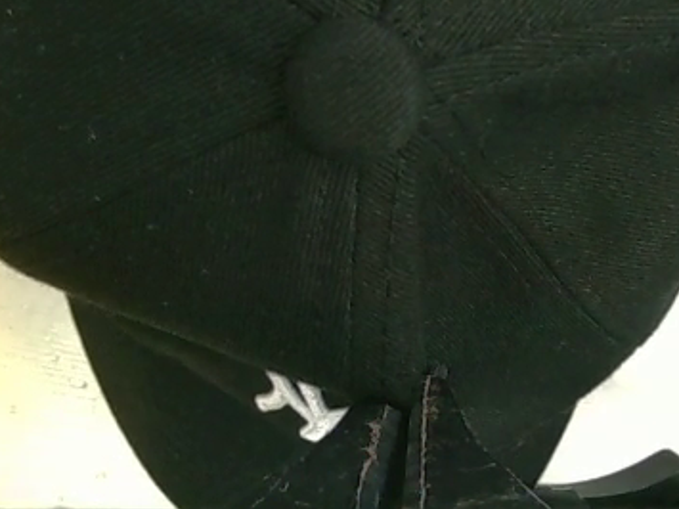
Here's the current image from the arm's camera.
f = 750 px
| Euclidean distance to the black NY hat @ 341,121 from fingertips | 5.9 cm. |
